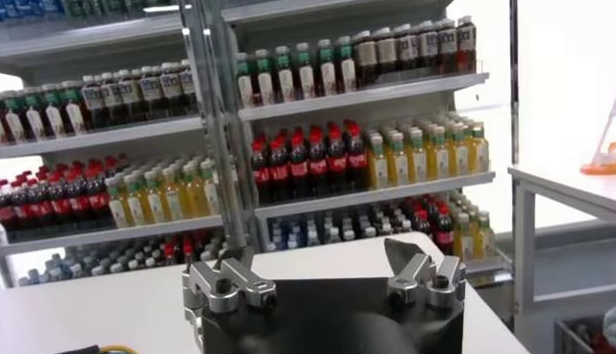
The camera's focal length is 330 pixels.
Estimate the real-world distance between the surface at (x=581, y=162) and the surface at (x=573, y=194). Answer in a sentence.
The actual distance between the surface at (x=581, y=162) and the surface at (x=573, y=194) is close to 260 mm.
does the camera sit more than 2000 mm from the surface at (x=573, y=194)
No.
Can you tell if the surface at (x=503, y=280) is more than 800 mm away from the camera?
Yes.
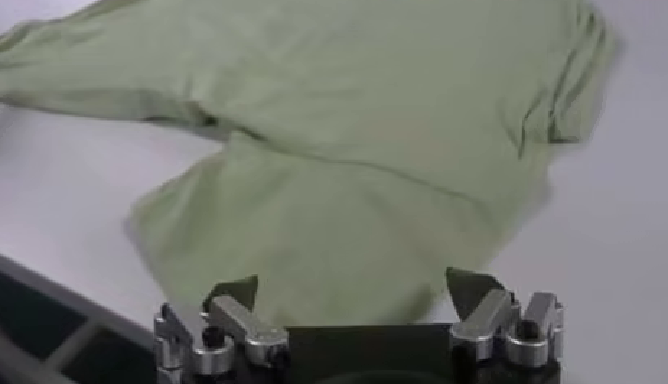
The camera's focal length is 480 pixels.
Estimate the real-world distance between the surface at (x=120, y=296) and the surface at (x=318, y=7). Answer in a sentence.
The actual distance between the surface at (x=120, y=296) and the surface at (x=318, y=7) is close to 399 mm.
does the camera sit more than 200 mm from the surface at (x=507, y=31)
Yes.
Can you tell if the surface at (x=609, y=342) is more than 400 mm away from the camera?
No.
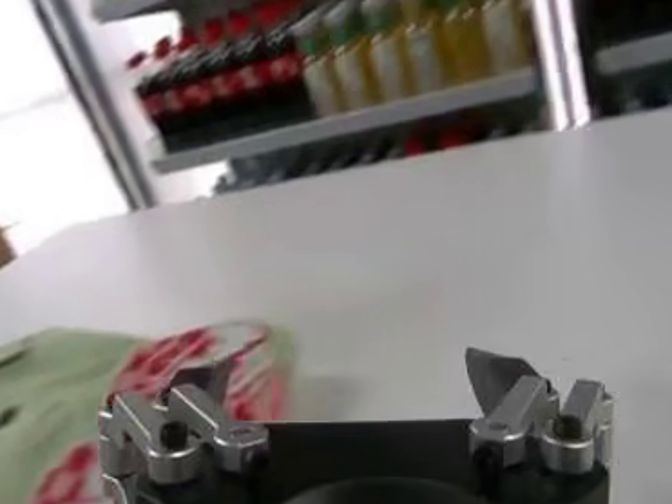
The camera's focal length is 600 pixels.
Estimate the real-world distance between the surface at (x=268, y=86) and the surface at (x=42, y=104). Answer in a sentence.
The actual distance between the surface at (x=268, y=86) and the surface at (x=42, y=104) is close to 1494 mm.
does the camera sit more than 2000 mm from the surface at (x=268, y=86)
No.
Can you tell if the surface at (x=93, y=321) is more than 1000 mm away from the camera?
No.
